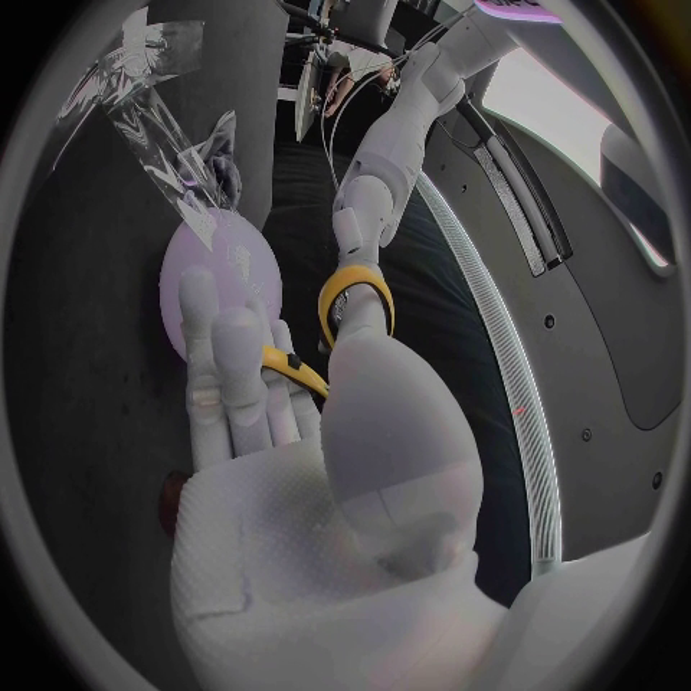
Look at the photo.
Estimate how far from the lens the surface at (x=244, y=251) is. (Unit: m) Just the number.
0.17
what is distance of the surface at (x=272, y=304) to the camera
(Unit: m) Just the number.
0.22
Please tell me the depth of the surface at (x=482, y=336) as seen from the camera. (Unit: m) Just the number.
1.30
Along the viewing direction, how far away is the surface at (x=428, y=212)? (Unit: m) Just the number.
2.01
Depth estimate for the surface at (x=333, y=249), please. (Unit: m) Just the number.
1.18
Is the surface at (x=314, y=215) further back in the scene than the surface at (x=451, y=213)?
no
